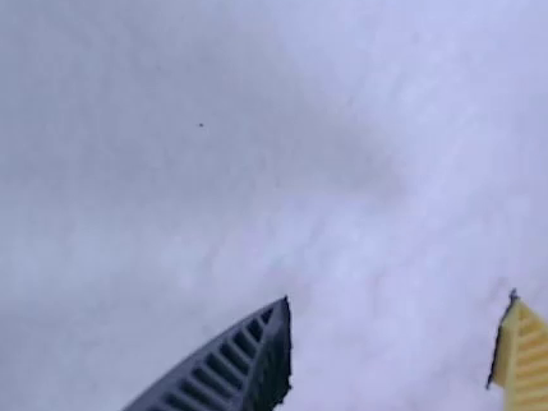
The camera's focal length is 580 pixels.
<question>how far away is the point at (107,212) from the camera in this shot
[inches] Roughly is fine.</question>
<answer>6in</answer>
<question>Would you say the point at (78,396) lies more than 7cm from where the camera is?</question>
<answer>yes</answer>
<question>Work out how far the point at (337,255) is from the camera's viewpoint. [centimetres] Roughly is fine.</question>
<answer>16cm</answer>
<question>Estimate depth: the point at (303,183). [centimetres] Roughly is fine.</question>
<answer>16cm</answer>
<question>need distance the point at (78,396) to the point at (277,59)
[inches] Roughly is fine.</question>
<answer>4in</answer>
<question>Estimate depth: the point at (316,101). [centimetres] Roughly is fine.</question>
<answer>16cm</answer>
